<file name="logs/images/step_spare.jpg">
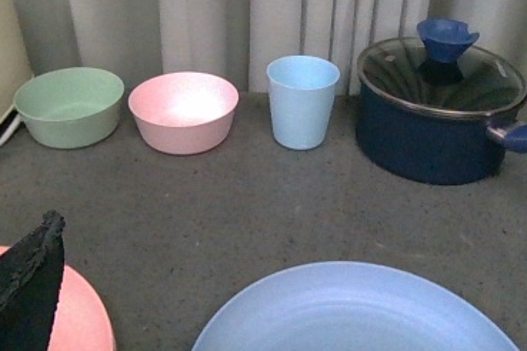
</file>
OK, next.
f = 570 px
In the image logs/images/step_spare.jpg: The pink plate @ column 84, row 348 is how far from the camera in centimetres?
36.8
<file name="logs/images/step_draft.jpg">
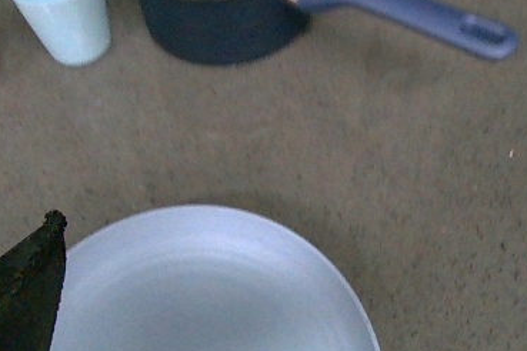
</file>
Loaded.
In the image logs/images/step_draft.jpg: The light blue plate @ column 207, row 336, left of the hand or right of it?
left
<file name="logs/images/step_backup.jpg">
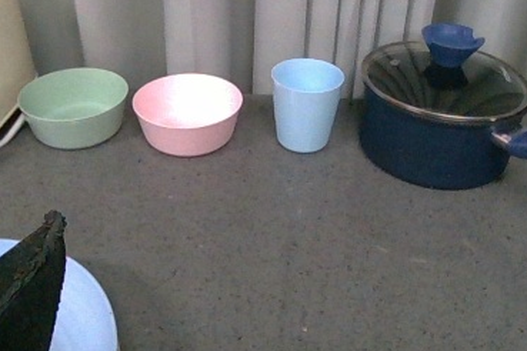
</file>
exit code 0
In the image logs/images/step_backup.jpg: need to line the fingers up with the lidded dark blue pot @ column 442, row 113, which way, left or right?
right
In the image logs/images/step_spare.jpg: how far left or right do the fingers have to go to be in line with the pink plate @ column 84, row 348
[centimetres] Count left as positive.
11.5
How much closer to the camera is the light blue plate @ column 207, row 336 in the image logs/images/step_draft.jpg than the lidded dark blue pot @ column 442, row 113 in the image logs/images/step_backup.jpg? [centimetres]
17.4
